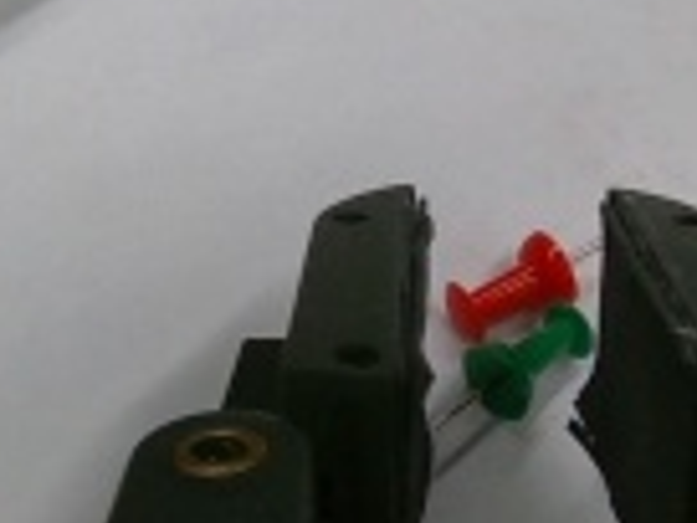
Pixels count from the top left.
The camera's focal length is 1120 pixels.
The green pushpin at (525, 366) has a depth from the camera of 11.6 centimetres.
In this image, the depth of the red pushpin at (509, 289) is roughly 12.1 centimetres.
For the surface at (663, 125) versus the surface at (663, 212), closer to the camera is the surface at (663, 212).
